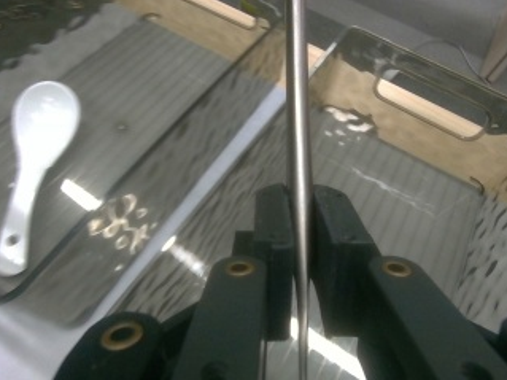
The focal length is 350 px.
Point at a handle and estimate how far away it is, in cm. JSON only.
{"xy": [15, 232], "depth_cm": 20.1}
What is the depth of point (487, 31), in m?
1.59
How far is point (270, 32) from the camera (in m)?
0.24
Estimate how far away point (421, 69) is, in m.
0.24
